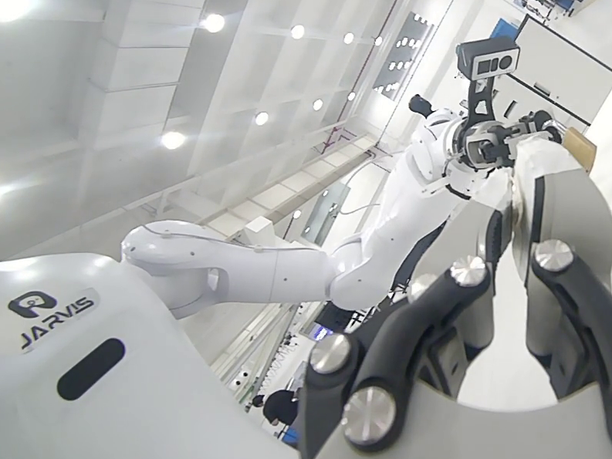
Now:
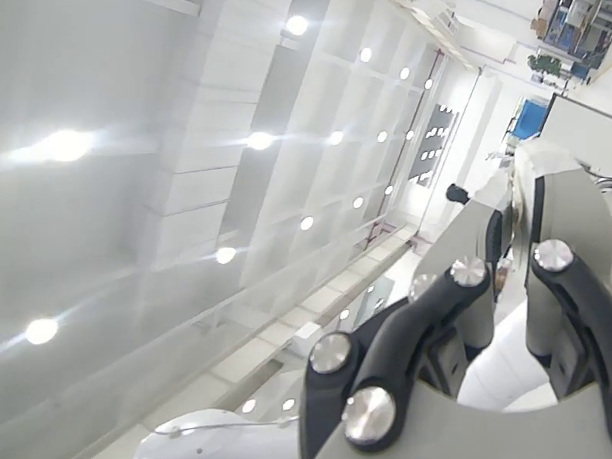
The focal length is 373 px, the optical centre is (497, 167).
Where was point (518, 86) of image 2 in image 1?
[499, 6]
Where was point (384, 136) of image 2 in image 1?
[351, 38]
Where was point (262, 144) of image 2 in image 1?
[215, 27]
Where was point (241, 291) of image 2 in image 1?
[190, 179]
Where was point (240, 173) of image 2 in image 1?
[190, 56]
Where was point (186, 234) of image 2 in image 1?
[132, 112]
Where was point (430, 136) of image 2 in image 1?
[400, 45]
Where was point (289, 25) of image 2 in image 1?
out of view
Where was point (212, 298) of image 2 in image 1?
[160, 181]
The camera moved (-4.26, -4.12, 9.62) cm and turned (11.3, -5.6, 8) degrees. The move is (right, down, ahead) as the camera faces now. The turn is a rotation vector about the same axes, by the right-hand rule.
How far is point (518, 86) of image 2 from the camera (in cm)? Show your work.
In image 1: (499, 6)
Lens distortion: small
With the camera's turn undone = (499, 6) rotated by (-11.3, 5.6, -8) degrees = (518, 86)
Shift in x = 518 − 518 = 0 px, too small to triangulate
Depth by eye ≈ 615.4 cm
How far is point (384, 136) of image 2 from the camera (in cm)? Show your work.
In image 1: (351, 38)
Lens distortion: small
With the camera's turn undone = (351, 38) rotated by (-11.3, 5.6, -8) degrees = (386, 136)
Shift in x = 386 − 384 = 2 px, too small to triangulate
Depth by eye ≈ 595.1 cm
